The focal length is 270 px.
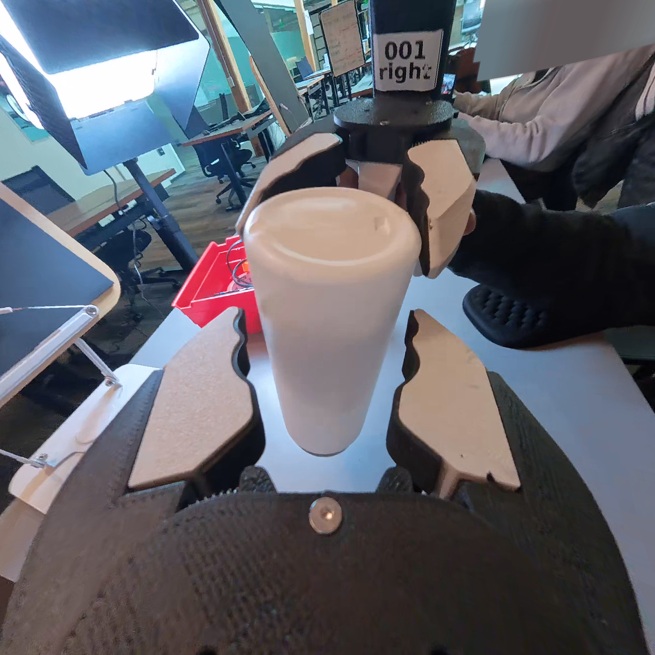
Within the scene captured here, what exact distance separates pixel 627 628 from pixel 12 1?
0.535 m

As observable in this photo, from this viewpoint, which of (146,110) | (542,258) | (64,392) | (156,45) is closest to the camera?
(542,258)

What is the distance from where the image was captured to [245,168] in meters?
4.645

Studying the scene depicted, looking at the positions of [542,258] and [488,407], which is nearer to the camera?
[488,407]

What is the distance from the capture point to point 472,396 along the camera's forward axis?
7.9 centimetres

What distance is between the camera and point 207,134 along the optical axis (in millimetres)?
2859

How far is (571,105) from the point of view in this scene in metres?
0.659

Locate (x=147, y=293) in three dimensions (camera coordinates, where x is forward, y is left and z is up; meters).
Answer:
(2.363, 1.551, 0.295)

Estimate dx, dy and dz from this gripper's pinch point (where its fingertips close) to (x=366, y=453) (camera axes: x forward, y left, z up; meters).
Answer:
(0.165, -0.045, -0.151)

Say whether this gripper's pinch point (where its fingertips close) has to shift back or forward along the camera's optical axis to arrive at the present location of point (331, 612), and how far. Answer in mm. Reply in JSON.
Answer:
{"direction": "back", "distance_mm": 105}

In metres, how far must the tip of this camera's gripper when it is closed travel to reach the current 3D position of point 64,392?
2.228

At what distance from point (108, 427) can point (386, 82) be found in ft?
0.776

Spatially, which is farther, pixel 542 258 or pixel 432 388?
pixel 542 258

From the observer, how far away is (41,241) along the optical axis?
14.18 inches

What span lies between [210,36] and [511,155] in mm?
5517

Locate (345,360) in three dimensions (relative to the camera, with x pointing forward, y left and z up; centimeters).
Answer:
(11.9, -0.8, -1.4)

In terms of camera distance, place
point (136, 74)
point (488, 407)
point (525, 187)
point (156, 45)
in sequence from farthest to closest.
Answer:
point (525, 187)
point (136, 74)
point (156, 45)
point (488, 407)

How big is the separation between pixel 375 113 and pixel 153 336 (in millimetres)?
589

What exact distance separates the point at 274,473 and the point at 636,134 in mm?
1091

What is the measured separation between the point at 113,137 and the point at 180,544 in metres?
0.719

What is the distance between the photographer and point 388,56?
0.167 metres

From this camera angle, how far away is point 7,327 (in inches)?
12.47

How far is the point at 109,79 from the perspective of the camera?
428mm

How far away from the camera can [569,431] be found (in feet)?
0.898

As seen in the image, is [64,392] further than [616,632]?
Yes

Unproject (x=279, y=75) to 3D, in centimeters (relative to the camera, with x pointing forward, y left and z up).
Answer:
(93.1, 16.4, 85.3)

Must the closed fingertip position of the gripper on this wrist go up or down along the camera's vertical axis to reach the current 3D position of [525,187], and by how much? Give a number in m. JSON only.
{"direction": "up", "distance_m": 0.426}
